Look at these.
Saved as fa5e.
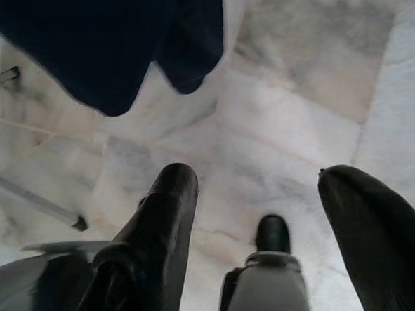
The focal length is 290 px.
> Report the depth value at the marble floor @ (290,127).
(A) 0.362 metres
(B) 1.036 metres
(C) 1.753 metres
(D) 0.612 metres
(D)
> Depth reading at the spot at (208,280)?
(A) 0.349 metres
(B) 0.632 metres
(B)
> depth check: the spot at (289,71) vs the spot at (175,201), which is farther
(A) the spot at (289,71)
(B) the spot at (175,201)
(A)
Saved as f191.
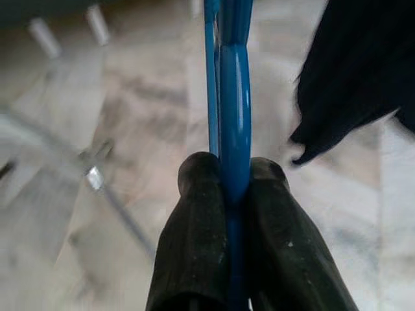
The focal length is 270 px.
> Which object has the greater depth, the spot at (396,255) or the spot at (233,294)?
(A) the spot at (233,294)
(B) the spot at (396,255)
(B)
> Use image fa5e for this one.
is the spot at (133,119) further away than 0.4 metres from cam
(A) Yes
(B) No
(A)
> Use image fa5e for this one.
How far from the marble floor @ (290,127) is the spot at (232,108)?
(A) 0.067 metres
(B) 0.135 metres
(B)
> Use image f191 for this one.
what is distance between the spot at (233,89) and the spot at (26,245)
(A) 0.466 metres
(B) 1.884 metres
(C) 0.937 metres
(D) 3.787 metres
(C)
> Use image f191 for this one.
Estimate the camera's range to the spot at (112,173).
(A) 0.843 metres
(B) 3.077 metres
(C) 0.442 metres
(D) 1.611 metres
(A)
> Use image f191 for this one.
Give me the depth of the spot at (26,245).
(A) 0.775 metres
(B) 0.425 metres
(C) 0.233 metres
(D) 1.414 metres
(A)
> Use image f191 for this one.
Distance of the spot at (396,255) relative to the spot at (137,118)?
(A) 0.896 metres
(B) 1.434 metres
(A)
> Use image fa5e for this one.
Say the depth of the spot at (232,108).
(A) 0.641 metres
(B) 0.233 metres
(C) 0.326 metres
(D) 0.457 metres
(A)
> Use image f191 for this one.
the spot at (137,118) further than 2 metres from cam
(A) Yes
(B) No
(B)
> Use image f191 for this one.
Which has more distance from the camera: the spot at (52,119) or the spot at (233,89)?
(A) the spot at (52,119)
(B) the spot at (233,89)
(A)
